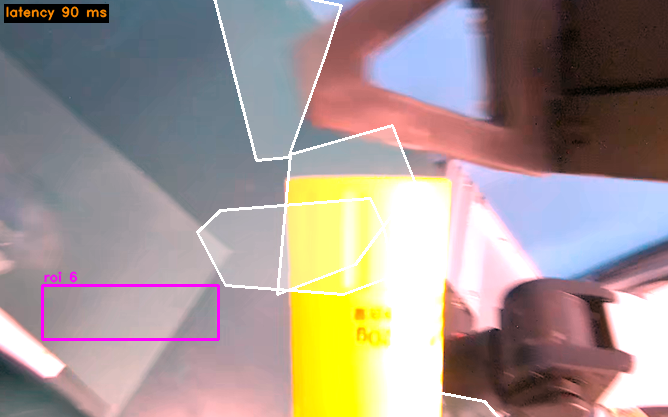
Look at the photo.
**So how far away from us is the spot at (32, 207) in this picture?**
20.6 centimetres.

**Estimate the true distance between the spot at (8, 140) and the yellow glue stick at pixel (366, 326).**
22.6 centimetres.

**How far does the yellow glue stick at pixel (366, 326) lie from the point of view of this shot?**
6.1 centimetres.

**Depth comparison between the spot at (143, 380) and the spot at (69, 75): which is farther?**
The spot at (69, 75).

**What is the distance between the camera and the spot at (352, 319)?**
6.1 centimetres.

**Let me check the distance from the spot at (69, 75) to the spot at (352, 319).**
25.2 centimetres.

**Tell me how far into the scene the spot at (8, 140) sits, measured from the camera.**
21.0 centimetres.

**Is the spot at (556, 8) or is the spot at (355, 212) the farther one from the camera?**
The spot at (556, 8).

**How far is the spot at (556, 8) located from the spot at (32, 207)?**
23.3 centimetres.

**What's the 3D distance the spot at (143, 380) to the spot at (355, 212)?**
19.4 centimetres.

